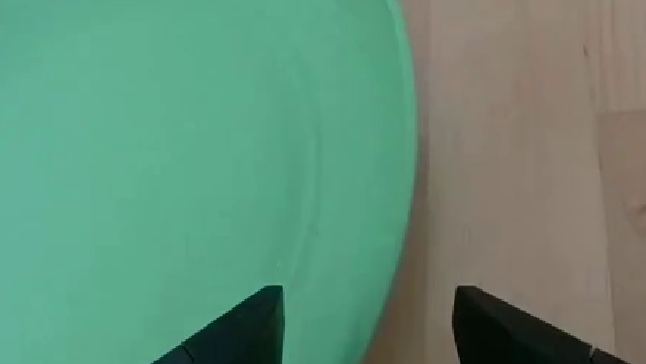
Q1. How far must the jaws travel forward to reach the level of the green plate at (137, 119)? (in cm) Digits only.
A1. 6.7

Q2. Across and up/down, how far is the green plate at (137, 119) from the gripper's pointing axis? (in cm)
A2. left: 7.5 / up: 3.7

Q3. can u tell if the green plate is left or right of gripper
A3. left

